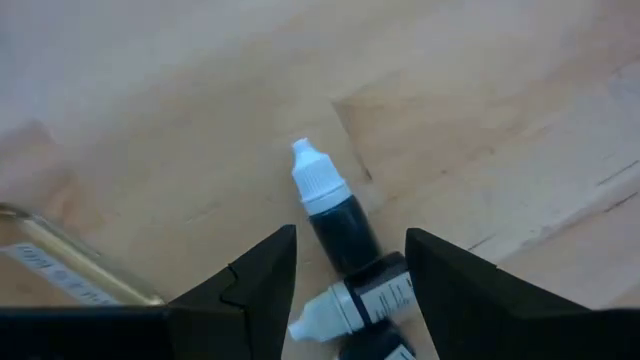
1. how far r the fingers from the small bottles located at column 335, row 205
13 millimeters
